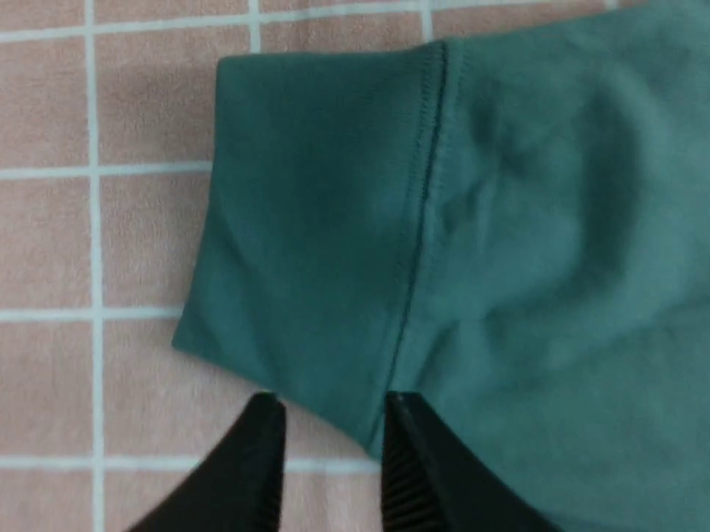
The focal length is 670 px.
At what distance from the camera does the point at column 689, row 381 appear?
Relative to the camera, the point at column 689, row 381 sits at a depth of 16.3 centimetres.
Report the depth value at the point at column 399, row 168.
The distance from the camera to the point at column 399, row 168 is 17.0 centimetres.
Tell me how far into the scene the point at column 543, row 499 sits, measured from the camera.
The depth of the point at column 543, row 499 is 16.6 centimetres.
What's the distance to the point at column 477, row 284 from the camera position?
The point at column 477, row 284 has a depth from the camera of 16.7 centimetres.
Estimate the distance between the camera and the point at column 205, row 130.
The point at column 205, row 130 has a depth from the camera of 18.2 centimetres.
